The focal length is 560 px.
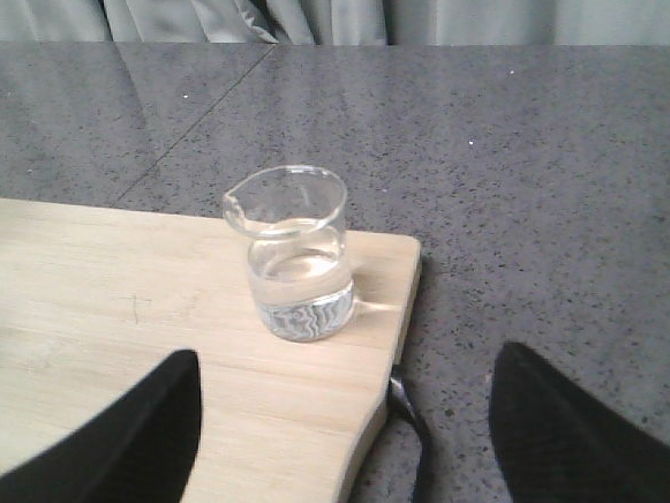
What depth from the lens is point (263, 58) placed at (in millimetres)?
568

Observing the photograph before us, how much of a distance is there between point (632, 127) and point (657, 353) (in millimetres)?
207

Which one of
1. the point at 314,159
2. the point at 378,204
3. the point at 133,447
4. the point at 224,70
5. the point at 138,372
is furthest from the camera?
the point at 224,70

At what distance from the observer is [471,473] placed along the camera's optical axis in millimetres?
206

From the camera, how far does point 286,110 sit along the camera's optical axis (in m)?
0.467

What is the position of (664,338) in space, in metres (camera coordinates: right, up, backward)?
(0.142, -0.037, -0.243)

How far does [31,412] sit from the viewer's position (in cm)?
22.9

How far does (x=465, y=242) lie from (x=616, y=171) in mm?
118

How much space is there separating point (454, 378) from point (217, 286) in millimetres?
119

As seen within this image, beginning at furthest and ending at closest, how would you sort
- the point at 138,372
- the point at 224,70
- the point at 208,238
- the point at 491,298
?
the point at 224,70
the point at 208,238
the point at 491,298
the point at 138,372

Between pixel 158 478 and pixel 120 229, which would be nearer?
pixel 158 478

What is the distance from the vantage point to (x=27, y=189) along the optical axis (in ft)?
1.329

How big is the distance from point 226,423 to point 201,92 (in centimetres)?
37.2

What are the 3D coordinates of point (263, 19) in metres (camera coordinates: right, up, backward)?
(-0.074, 0.242, -0.585)

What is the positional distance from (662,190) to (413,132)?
168 millimetres

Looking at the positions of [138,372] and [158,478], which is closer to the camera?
[158,478]

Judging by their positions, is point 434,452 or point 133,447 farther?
point 434,452

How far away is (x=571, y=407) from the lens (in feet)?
0.286

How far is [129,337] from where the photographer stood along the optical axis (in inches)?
10.03

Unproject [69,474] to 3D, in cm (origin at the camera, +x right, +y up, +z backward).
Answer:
(-3.3, -2.8, -7.3)

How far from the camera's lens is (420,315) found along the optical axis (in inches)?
10.59

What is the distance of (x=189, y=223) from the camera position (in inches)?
12.56

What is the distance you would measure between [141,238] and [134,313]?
6.0cm
